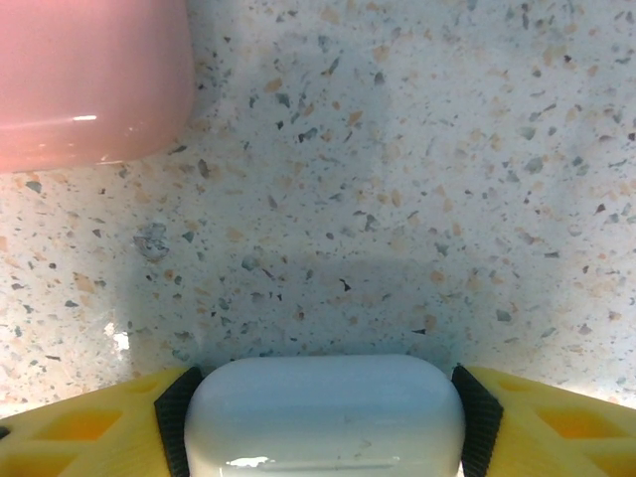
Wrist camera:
Looking at the gripper, is the small salmon-pink rounded case seen at (97, 72) off to its left or its right?

left

